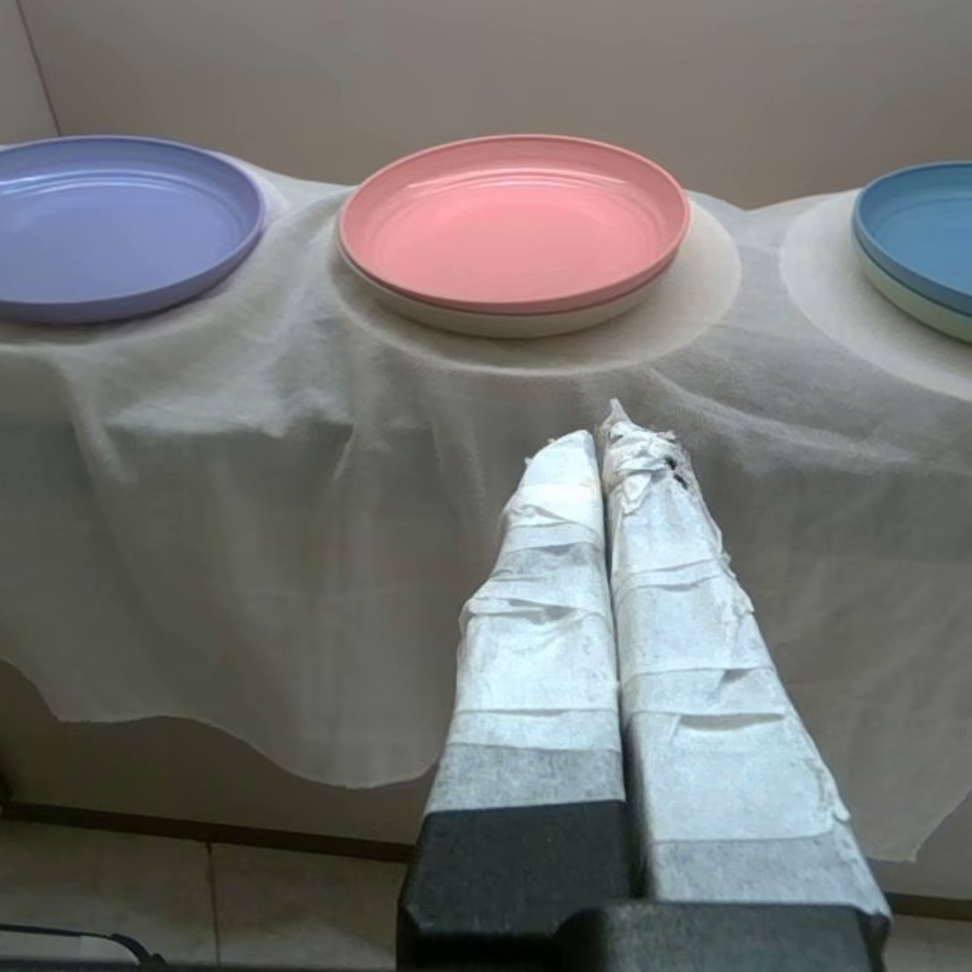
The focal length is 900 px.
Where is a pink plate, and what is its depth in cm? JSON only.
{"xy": [507, 223], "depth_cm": 53.7}
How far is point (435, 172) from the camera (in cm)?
57.0
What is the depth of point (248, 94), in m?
0.683
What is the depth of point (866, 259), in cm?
51.6
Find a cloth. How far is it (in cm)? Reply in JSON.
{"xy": [169, 503], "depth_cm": 46.6}
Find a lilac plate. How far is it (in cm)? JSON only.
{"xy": [89, 226], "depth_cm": 53.5}
